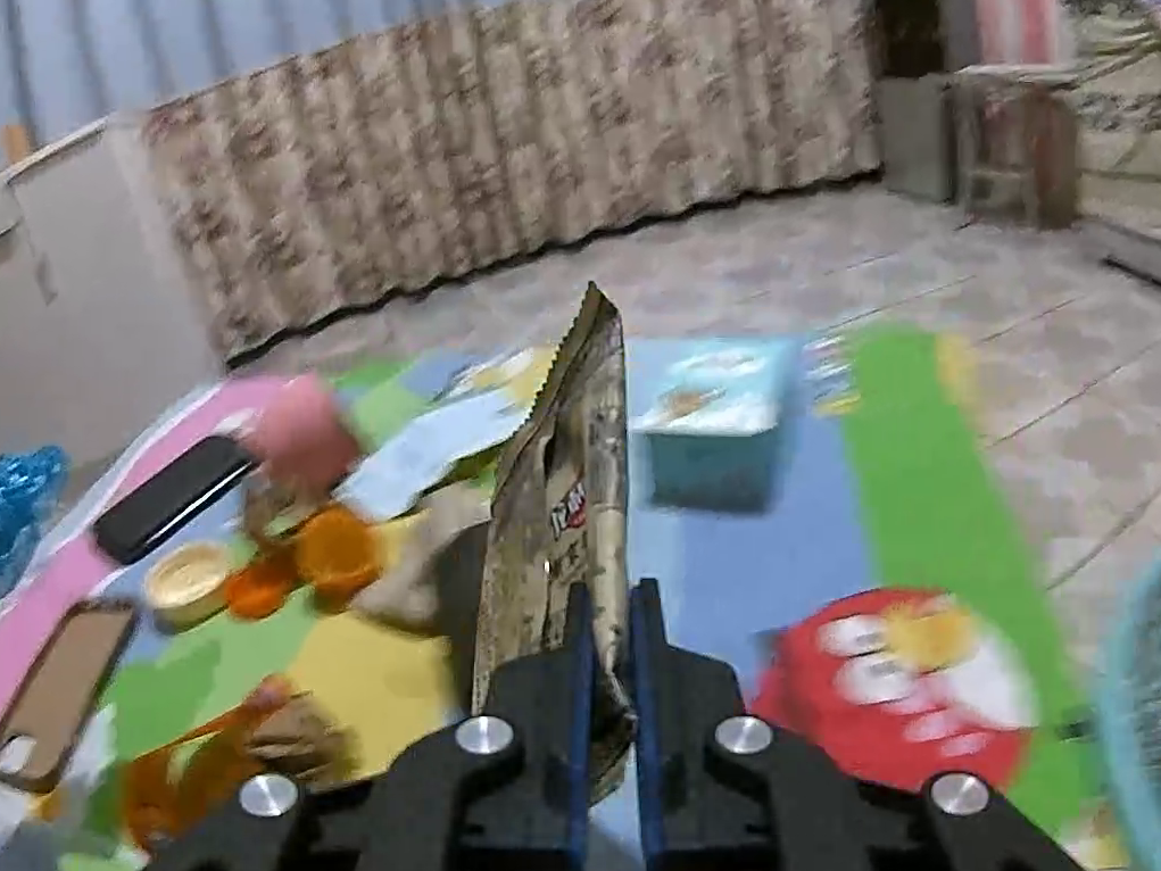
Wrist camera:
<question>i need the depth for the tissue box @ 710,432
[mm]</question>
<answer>361 millimeters</answer>
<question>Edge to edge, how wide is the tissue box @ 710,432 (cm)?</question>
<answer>7 centimeters</answer>
